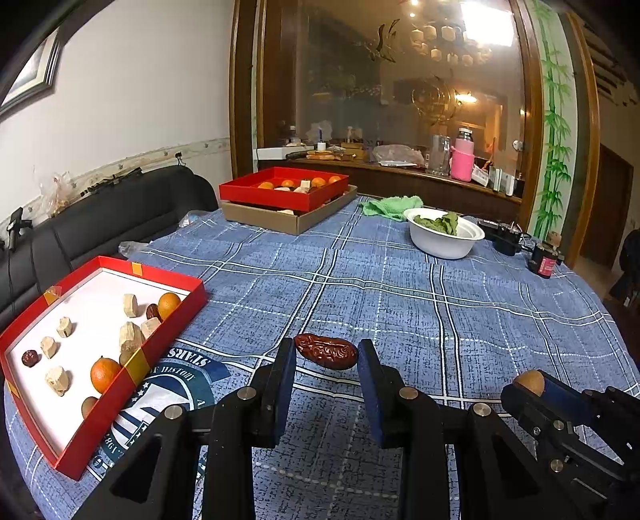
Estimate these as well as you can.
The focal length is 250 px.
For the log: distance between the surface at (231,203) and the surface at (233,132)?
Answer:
around 104.9cm
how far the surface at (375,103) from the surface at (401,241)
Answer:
around 83.2cm
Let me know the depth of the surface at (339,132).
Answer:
around 103.0cm
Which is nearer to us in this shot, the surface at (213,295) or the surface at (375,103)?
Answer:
the surface at (213,295)
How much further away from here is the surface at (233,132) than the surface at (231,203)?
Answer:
around 69.6cm
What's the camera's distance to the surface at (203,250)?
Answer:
around 38.2cm
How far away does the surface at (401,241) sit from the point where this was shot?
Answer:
around 42.7cm
